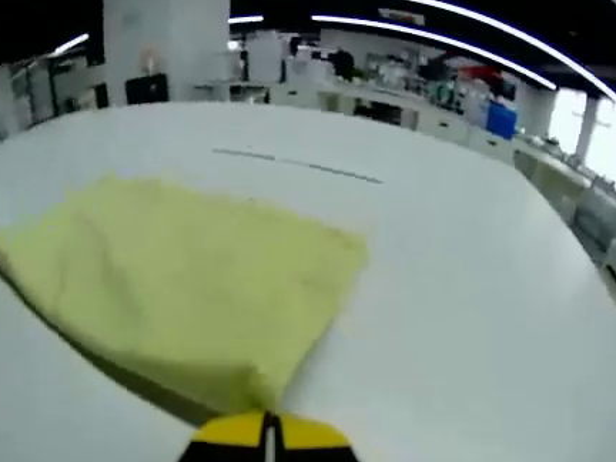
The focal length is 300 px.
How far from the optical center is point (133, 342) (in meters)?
0.138

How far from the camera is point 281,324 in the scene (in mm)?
160

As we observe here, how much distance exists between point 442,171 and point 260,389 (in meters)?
0.562

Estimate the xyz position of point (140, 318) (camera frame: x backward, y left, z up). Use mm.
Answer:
(-152, 98, -50)

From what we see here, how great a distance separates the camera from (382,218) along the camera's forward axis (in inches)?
13.30

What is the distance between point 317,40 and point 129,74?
13.755 ft

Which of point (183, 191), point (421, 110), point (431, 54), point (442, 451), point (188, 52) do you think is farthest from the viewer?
point (431, 54)

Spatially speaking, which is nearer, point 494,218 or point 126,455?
point 126,455

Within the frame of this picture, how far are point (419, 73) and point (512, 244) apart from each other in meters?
5.917

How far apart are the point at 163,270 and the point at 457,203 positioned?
415 millimetres

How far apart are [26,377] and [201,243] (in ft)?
0.561

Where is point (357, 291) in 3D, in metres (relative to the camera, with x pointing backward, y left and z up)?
(-0.228, -0.039, -0.046)

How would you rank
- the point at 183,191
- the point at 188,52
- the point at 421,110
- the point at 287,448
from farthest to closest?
1. the point at 188,52
2. the point at 421,110
3. the point at 183,191
4. the point at 287,448

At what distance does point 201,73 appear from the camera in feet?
8.793

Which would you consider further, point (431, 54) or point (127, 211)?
point (431, 54)

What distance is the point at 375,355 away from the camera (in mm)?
171

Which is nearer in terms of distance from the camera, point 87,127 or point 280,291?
point 280,291

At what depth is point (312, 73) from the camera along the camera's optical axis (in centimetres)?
217.1

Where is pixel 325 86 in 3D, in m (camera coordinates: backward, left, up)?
(-2.320, -0.183, 1.222)

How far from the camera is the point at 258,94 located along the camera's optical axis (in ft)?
8.823

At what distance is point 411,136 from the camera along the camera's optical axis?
0.821 meters

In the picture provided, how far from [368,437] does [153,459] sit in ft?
0.352

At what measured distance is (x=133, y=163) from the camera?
44.0 centimetres
